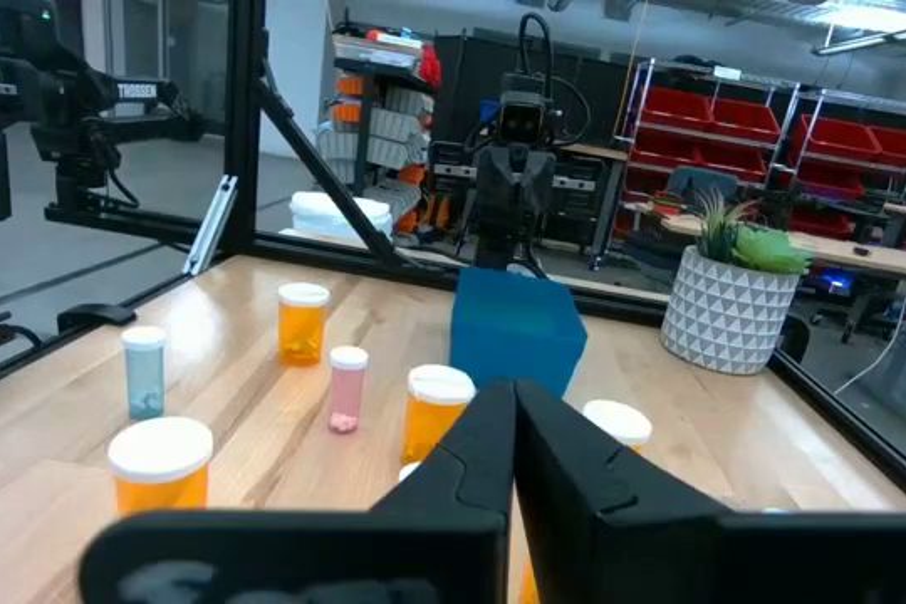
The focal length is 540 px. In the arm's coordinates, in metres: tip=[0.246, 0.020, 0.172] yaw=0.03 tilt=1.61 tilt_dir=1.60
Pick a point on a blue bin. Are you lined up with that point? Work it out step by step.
Blue bin: at (517, 338)
Where the gripper would land if lowered straight down: below the image
Offset right in the image: about 0.062 m
Offset up in the image: about 0.347 m
Image right, in the arm's axes = (cos(yaw), sin(yaw)) = (cos(0.03), sin(0.03)) = (1.000, 0.030)
Image up, in the arm's axes = (-sin(yaw), cos(yaw)) = (-0.030, 1.000)
Move = offset right * image right + offset up * image up = 0.062 * (1.000, 0.030) + 0.347 * (-0.030, 1.000) = (0.052, 0.349) m
New position = tip + move = (0.246, 0.020) + (0.052, 0.349) = (0.298, 0.369) m
Distance to move = sqrt(0.052^2 + 0.349^2) = 0.353 m
Lined up (within 0.02 m)? 0.353 >= 0.02, so no
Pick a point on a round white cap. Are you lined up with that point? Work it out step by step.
Round white cap: at (626, 425)
Where the gripper would land if lowered straight down: below the image
Offset right in the image: about 0.117 m
Offset up in the image: about 0.209 m
Image right, in the arm's axes = (cos(yaw), sin(yaw)) = (cos(0.03), sin(0.03)) = (1.000, 0.030)
Image up, in the arm's axes = (-sin(yaw), cos(yaw)) = (-0.030, 1.000)
Move = offset right * image right + offset up * image up = 0.117 * (1.000, 0.030) + 0.209 * (-0.030, 1.000) = (0.111, 0.213) m
New position = tip + move = (0.246, 0.020) + (0.111, 0.213) = (0.357, 0.233) m
Distance to move = sqrt(0.111^2 + 0.213^2) = 0.240 m
Lined up (within 0.02 m)? 0.240 >= 0.02, so no
